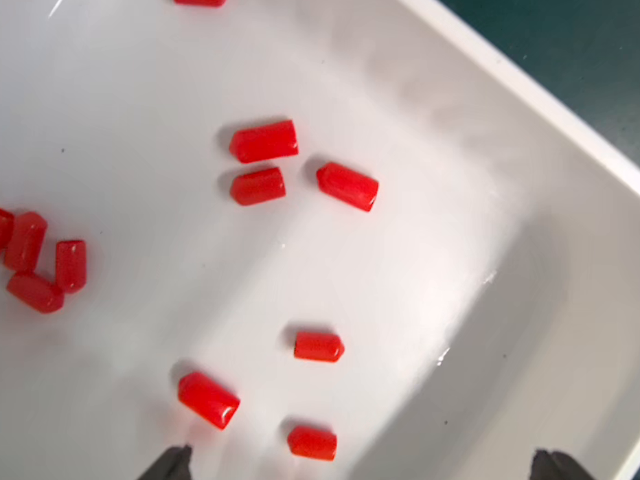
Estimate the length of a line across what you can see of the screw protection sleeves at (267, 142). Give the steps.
Real size ≈ 2.5 cm
Opposite edges: (229, 149), (296, 137)
Apparent size = √((296 − 229)² + (149 − 137)²) = 68 px
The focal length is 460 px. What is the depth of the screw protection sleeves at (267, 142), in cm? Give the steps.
Depth = focal length × real size ÷ apparent size = 460 × 2.5 ÷ 68 = 16.9 cm
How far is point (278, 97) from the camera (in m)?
0.173
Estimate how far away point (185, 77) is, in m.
0.168
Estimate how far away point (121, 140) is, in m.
0.168
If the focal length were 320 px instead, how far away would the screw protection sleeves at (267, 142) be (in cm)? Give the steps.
Depth = focal length × real size ÷ apparent size = 320 × 2.5 ÷ 68 = 11.8 cm
